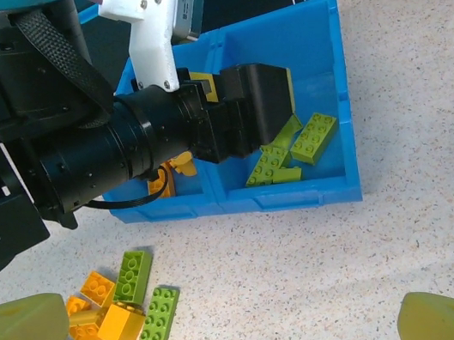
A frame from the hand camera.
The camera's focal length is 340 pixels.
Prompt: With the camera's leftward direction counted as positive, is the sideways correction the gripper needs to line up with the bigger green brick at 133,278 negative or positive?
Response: positive

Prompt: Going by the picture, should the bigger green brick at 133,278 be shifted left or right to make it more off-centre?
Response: left

